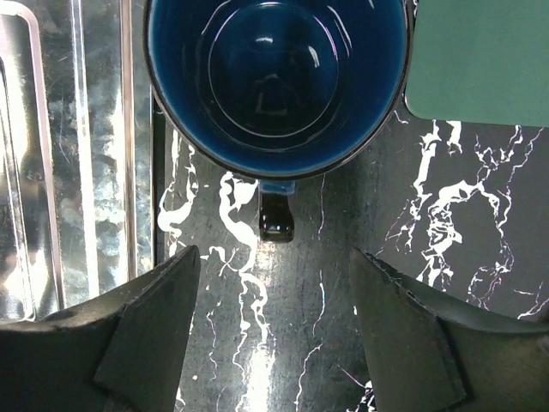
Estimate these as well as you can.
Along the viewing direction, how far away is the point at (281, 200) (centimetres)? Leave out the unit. 13.7
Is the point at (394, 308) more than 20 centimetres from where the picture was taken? No
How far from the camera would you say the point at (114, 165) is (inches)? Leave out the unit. 7.9
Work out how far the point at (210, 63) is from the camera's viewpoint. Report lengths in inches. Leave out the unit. 7.1
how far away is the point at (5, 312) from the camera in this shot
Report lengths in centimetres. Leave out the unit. 22.7
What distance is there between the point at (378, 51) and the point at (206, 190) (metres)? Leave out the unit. 0.128
